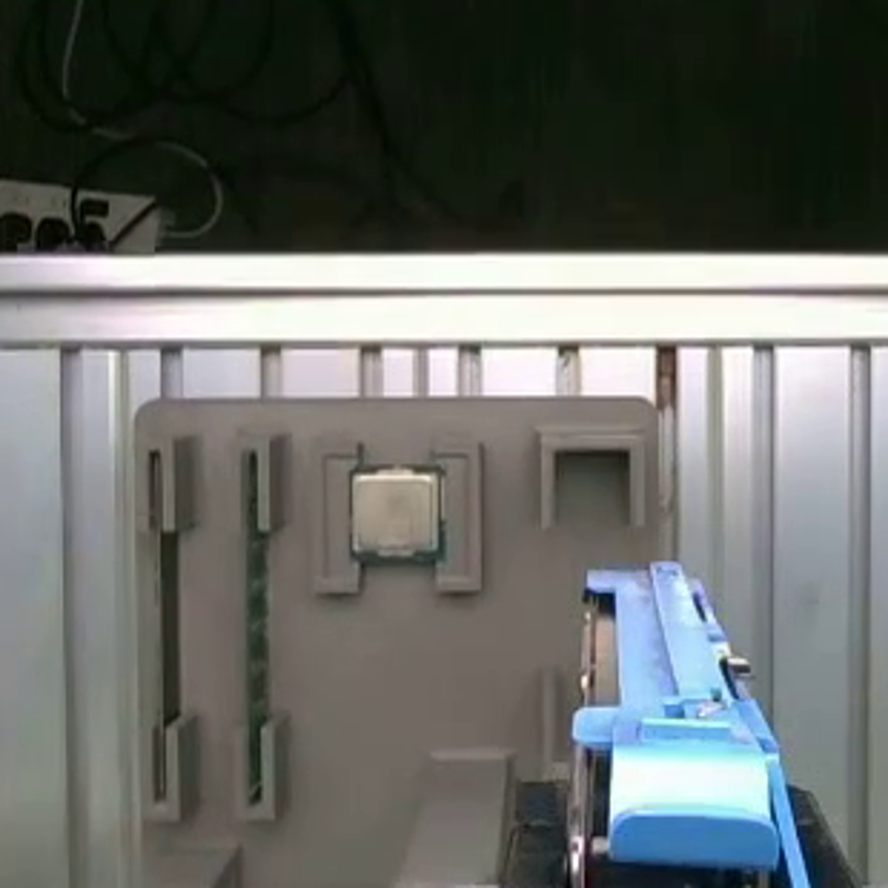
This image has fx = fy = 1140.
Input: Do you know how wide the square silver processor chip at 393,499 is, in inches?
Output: 1.3 inches
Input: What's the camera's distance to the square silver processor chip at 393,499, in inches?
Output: 17.2 inches
